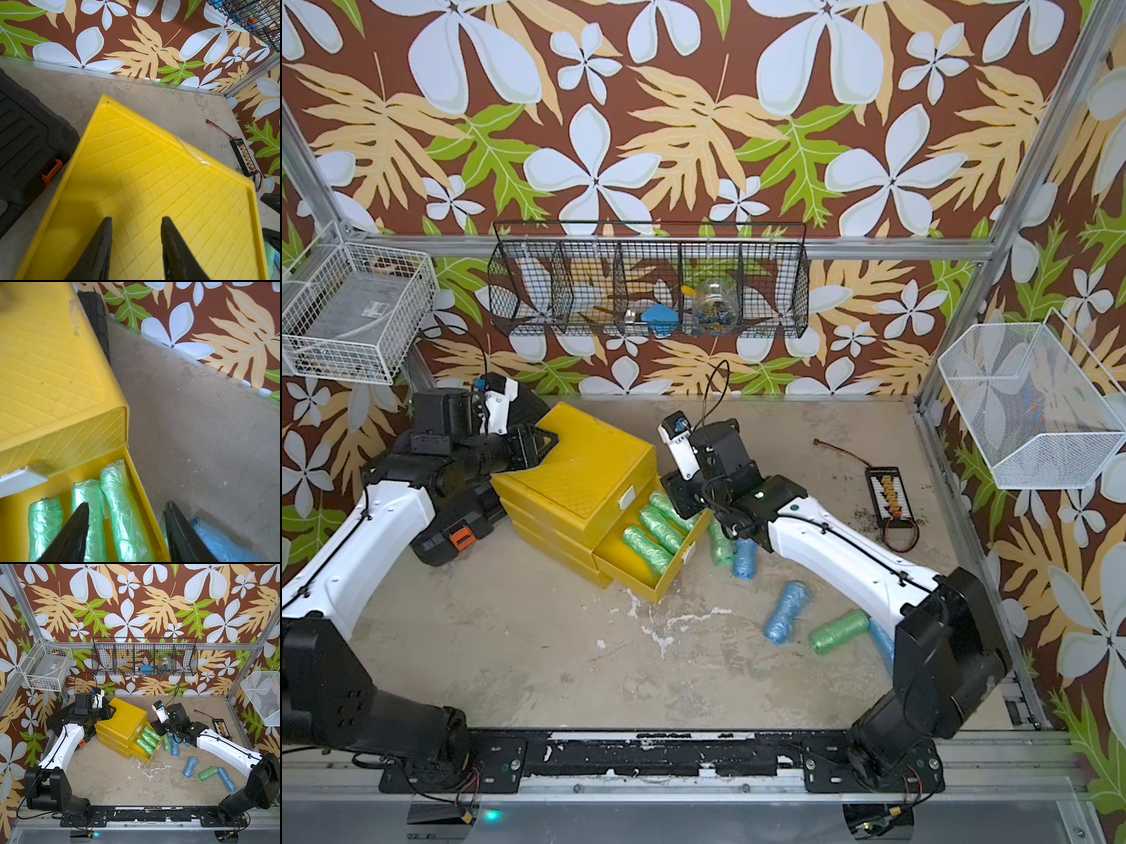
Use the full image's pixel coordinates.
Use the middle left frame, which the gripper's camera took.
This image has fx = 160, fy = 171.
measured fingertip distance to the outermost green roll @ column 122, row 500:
9.2 cm
